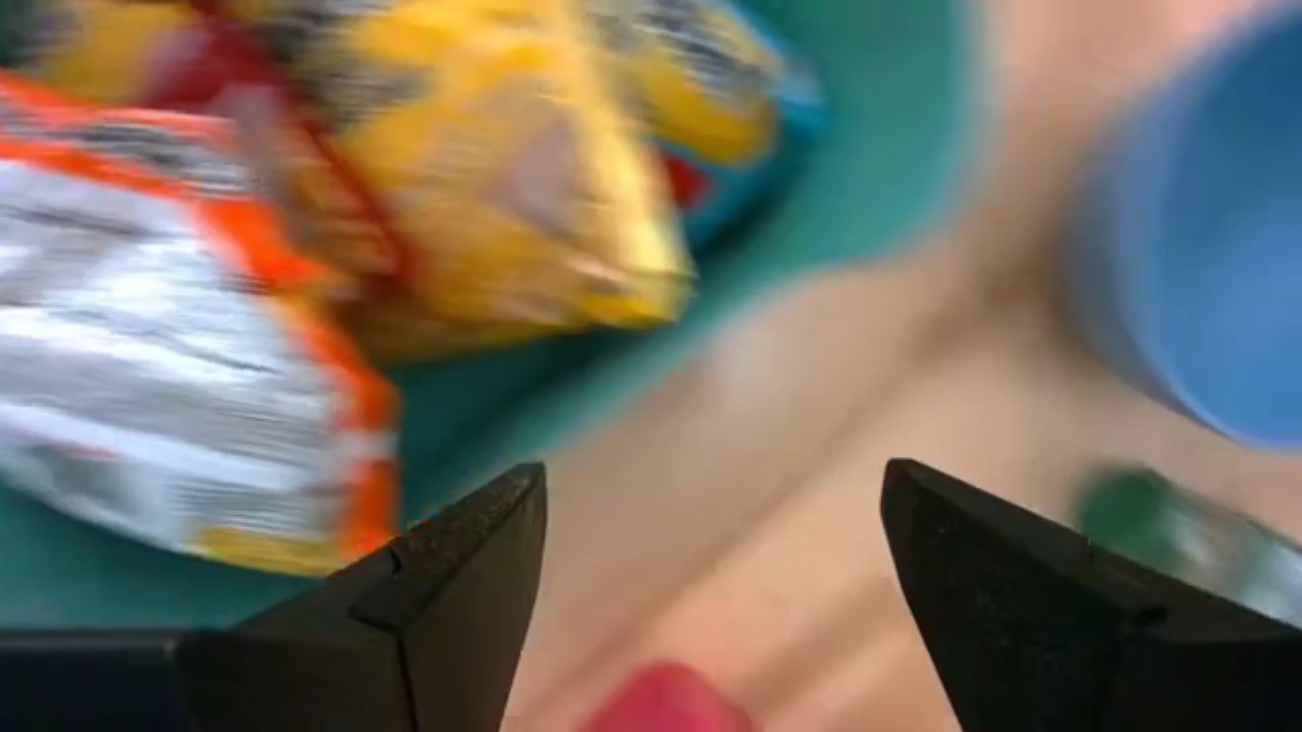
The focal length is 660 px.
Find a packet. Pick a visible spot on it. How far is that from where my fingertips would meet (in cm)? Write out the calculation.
Where the fingertips would meet: at (717, 487), depth ≈ 11.0 cm
Packet: at (196, 405), depth ≈ 13.7 cm
Forward = object depth - fingertip depth = 13.7 - 11.0 = 2.7 cm
Right of the fingertips ≈ -10.7 cm
Down from the fingertips ≈ -1.2 cm
Distance = √(forward² + right² + down²) = √(2.7² + (-10.7)² + (-1.2)²) = 11.1 cm
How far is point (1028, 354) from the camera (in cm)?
28.0
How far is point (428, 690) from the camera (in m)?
0.064
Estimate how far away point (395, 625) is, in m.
0.059
